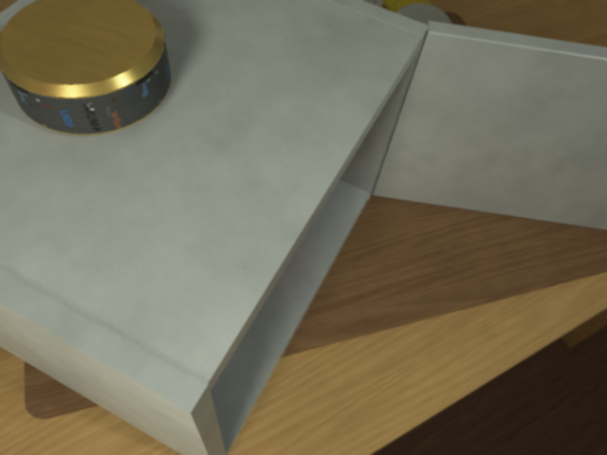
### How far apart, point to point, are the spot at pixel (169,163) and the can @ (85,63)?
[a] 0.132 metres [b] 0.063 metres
[b] 0.063 metres

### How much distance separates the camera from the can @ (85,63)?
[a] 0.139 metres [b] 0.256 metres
[b] 0.256 metres

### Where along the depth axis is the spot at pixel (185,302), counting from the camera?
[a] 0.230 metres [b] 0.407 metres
[a] 0.230 metres

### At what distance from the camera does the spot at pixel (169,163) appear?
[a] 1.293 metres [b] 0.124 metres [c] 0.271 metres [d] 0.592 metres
[c] 0.271 metres

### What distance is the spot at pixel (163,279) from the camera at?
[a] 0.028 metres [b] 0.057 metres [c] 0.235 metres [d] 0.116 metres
[c] 0.235 metres

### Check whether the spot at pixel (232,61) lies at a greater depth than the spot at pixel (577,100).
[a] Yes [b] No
[b] No

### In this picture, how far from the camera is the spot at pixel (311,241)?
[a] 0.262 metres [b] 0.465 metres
[b] 0.465 metres

